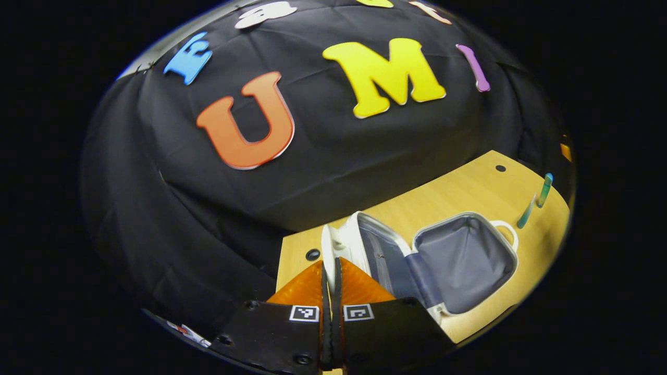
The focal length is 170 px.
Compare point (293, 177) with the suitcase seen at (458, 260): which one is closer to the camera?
The suitcase seen at (458, 260).
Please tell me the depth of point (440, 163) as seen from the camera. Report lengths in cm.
Approximately 50.2 centimetres.
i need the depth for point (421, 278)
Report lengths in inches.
Approximately 10.0 inches.
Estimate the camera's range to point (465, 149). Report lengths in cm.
Approximately 47.7 centimetres.
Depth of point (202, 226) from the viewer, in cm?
Approximately 44.6 centimetres.
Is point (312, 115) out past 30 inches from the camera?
No.
